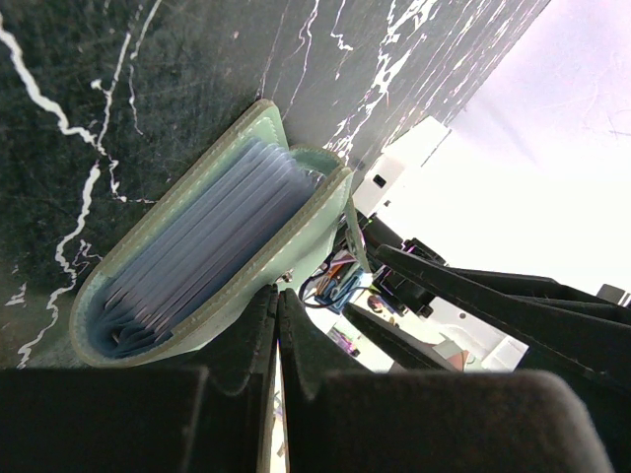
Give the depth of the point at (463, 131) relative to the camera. Approximately 72.1 cm.
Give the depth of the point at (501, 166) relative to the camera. Approximately 71.7 cm.
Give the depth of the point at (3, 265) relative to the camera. Approximately 6.8 cm.
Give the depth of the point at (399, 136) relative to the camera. Approximately 34.8 cm.
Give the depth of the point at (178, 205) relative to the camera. Approximately 10.0 cm.
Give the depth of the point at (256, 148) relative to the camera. Approximately 10.5 cm.
